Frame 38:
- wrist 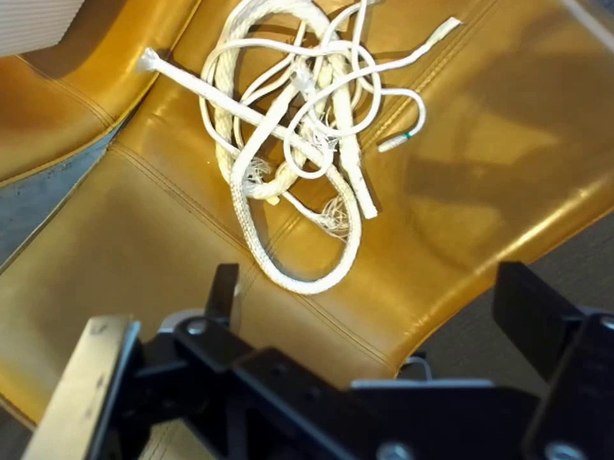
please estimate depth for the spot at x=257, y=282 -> 20.8 in
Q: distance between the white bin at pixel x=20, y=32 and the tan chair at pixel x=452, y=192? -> 17.1 in
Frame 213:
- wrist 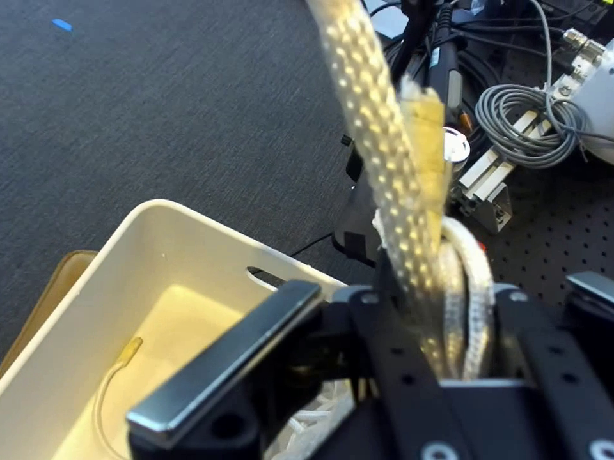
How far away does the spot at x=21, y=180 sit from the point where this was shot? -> 52.1 in
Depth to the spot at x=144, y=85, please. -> 60.9 in
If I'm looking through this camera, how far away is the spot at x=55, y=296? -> 19.6 in
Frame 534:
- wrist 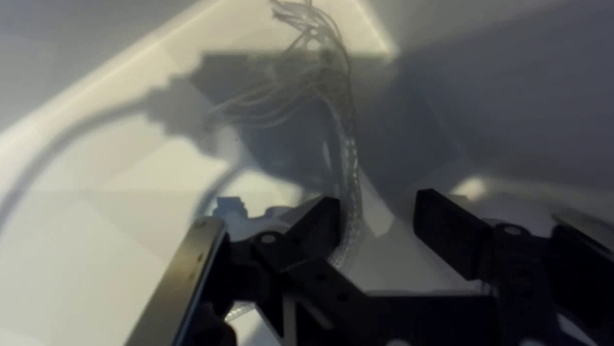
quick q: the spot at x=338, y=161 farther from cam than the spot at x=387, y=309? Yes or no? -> yes
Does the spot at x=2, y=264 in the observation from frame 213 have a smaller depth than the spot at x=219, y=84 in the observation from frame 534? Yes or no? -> no
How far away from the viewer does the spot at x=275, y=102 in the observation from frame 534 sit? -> 6.4 in
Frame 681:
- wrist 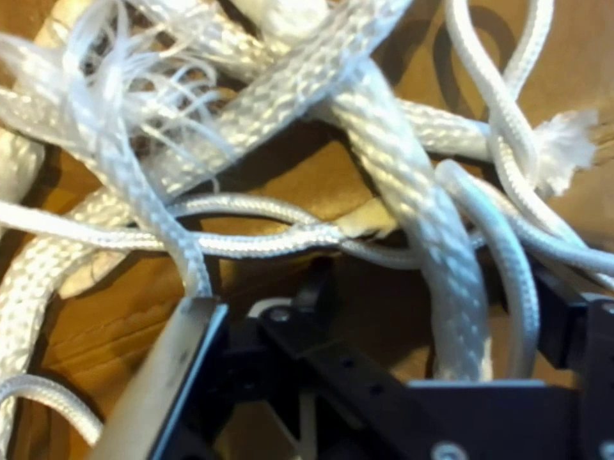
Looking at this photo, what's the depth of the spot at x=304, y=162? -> 6.1 in
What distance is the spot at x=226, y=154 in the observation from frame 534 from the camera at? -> 6.4 in
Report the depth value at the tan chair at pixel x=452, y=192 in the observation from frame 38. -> 19.8 in
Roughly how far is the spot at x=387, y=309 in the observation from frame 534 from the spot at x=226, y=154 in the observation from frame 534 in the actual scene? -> 4.0 in
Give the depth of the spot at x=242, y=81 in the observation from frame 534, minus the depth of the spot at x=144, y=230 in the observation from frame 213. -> -9.3 in
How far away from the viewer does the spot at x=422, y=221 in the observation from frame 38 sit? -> 20.5 in
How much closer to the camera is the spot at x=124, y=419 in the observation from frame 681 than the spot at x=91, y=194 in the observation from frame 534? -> 2.9 in
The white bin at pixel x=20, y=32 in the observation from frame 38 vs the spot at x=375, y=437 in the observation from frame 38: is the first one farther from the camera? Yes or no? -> yes
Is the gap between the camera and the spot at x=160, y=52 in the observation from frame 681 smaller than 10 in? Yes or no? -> yes
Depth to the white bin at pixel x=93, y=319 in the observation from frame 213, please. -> 15.4 in
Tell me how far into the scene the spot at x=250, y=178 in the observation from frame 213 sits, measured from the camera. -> 57.7 in
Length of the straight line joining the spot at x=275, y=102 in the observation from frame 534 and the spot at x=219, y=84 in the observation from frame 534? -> 1.0 in
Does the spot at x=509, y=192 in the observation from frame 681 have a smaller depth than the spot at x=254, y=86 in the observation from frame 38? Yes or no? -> yes
